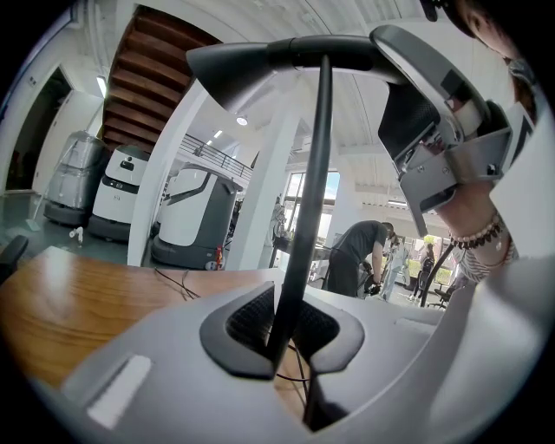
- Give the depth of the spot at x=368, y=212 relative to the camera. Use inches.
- approximately 197.1 in
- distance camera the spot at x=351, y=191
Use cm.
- approximately 376.6 cm
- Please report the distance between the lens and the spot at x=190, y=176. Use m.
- approximately 1.082 m
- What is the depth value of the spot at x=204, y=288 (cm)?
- approximately 35.7 cm
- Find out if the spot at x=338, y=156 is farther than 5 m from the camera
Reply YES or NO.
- NO
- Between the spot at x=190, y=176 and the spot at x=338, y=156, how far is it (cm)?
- approximately 268.6 cm
